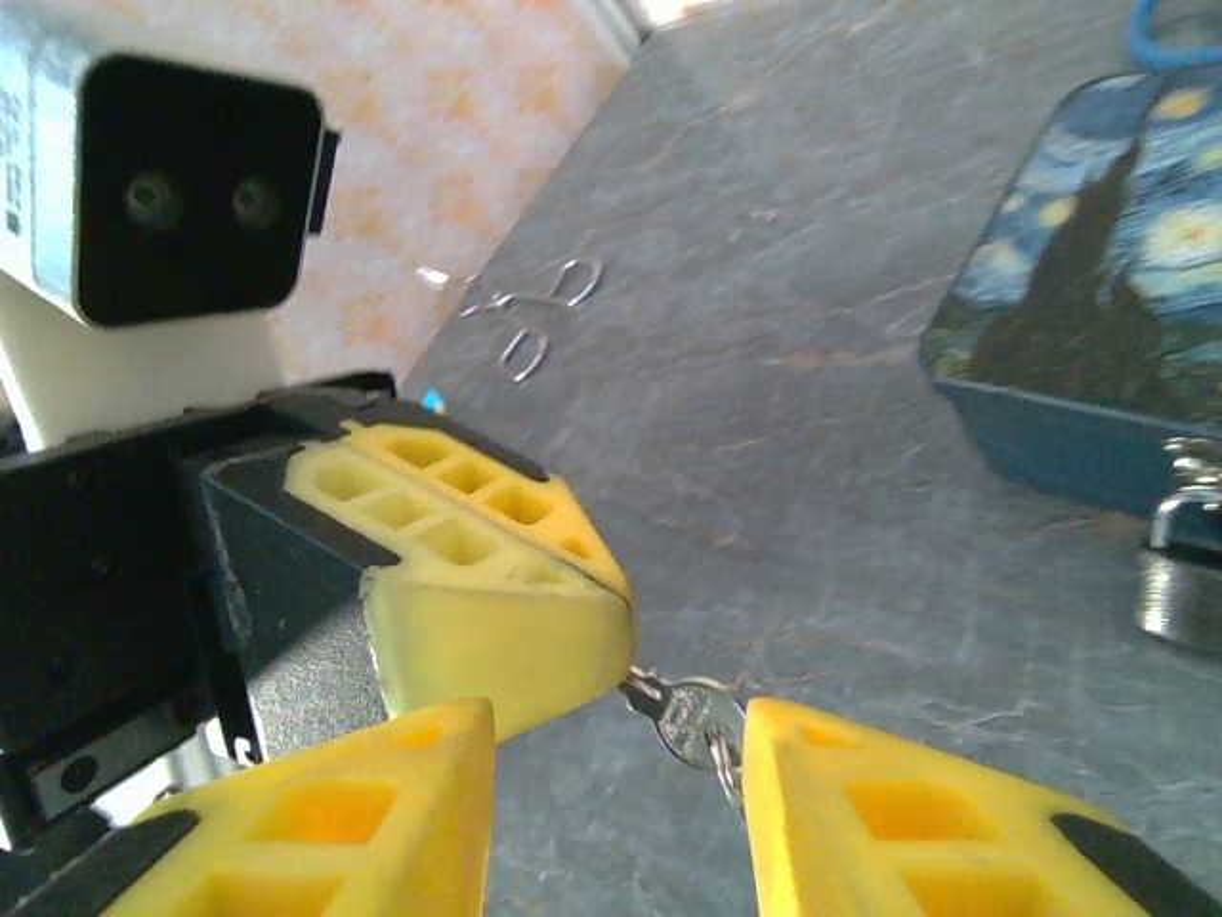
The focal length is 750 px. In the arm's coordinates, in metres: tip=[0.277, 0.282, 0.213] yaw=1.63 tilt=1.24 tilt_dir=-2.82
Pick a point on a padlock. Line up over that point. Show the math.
Padlock: pixel (1184, 564)
Going straight down, the gripper lands: below the picture
Error right in the picture ≈ 0.077 m
Error up in the picture ≈ 0.078 m
Picture right, in the arm's axes = (cos(yaw), sin(yaw)) = (cos(1.63), sin(1.63)) = (-0.059, 0.998)
Picture up, in the arm's axes = (-sin(yaw), cos(yaw)) = (-0.998, -0.059)
Move = error right × picture right + error up × picture up = 0.077 × (-0.059, 0.998) + 0.078 × (-0.998, -0.059) = (-0.082, 0.072) m
Goal = tip + move = (0.277, 0.282) + (-0.082, 0.072) = (0.195, 0.354) m
Length of the move = √((-0.082)² + 0.072²) = 0.109 m
Lined up to begin with (within 0.02 m)? 0.109 ≥ 0.02, so no
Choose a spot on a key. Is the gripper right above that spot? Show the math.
Key: pixel (676, 717)
Going straight down, the gripper lands: below the picture
Error right in the picture ≈ -0.006 m
Error up in the picture ≈ 0.011 m
Picture right, in the arm's axes = (cos(yaw), sin(yaw)) = (cos(1.63), sin(1.63)) = (-0.059, 0.998)
Picture up, in the arm's axes = (-sin(yaw), cos(yaw)) = (-0.998, -0.059)
Move = error right × picture right + error up × picture up = -0.006 × (-0.059, 0.998) + 0.011 × (-0.998, -0.059) = (-0.011, -0.007) m
Goal = tip + move = (0.277, 0.282) + (-0.011, -0.007) = (0.266, 0.275) m
Length of the move = √((-0.011)² + (-0.007)²) = 0.013 m
Lined up (within 0.02 m)? 0.013 < 0.02, so yes
